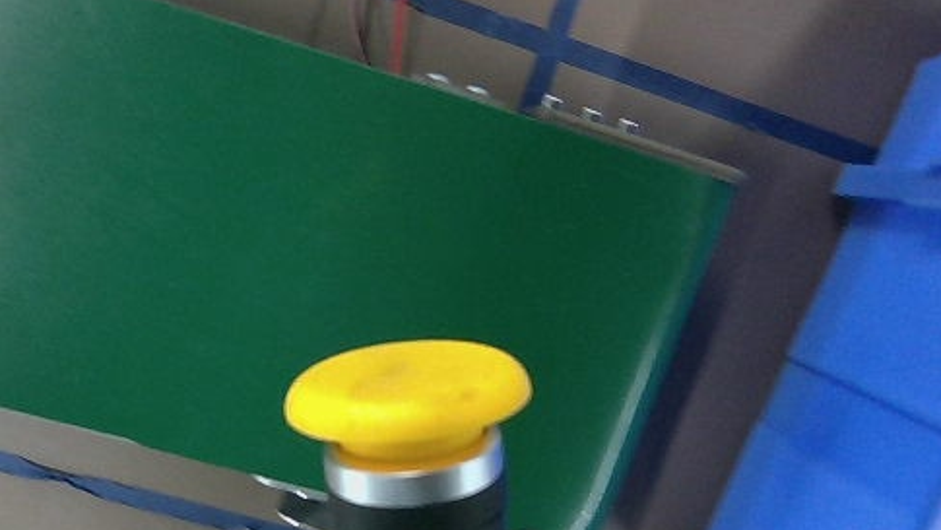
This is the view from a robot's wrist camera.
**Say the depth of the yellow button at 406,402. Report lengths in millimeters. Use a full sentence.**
Relative to the camera, the yellow button at 406,402 sits at a depth of 143 mm.

